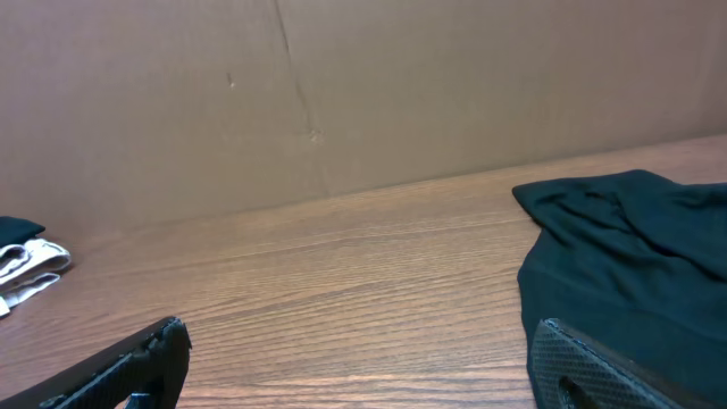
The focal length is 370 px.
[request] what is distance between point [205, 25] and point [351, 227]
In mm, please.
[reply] Close to 357 mm.
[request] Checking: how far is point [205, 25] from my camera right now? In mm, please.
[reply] The camera is 522 mm from point [205, 25].
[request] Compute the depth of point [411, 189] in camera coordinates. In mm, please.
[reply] That's 612 mm.
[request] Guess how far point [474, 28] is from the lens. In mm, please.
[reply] It's roughly 516 mm from the lens.
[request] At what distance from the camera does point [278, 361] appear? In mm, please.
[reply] I'd say 336 mm.
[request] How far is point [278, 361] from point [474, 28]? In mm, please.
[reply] I get 490 mm.
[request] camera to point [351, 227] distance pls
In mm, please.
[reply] 537 mm from the camera.
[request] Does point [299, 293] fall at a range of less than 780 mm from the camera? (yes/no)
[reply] Yes.
